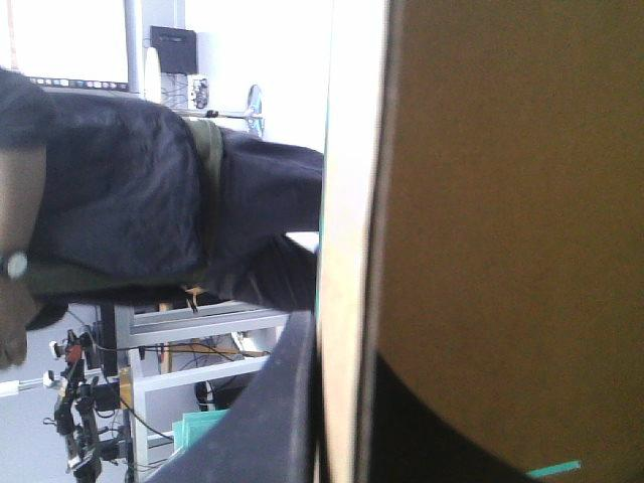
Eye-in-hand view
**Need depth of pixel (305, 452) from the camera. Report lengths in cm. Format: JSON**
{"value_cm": 6.7}

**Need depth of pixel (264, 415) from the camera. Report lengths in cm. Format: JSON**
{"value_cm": 7.5}

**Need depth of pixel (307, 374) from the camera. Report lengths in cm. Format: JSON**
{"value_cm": 8.7}

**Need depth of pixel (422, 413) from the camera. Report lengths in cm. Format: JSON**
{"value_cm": 7.5}

